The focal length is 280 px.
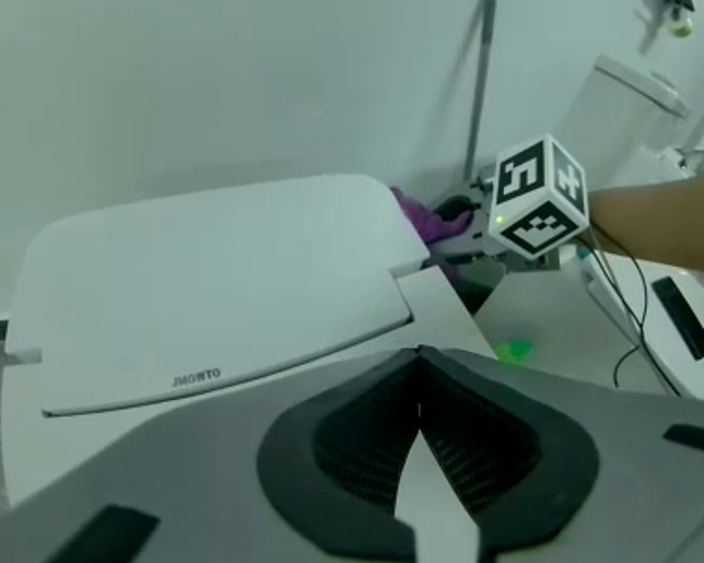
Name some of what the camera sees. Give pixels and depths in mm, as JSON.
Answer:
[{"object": "tank lid", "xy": [638, 84], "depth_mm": 190}]

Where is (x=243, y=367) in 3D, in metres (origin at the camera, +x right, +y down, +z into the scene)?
(-0.078, 0.064, 0.208)

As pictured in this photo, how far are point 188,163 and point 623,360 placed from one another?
0.83 m

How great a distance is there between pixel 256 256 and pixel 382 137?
1.355 ft

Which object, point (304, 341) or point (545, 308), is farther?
point (545, 308)

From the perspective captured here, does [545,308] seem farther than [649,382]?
Yes

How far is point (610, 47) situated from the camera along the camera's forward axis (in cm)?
42.0

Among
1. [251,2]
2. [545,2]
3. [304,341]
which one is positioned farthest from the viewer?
[545,2]

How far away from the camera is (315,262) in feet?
0.86

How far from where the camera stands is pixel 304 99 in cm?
41.1

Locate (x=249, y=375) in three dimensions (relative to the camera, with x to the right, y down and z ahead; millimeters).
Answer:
(-74, 68, 206)

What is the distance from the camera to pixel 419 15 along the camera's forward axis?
0.32 metres

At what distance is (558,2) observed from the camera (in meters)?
0.31

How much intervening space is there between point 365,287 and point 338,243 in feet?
0.17

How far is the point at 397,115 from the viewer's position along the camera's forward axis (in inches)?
19.30

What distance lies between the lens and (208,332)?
0.709 feet

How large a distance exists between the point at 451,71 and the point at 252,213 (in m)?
0.48

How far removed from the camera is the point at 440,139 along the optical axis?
579 millimetres
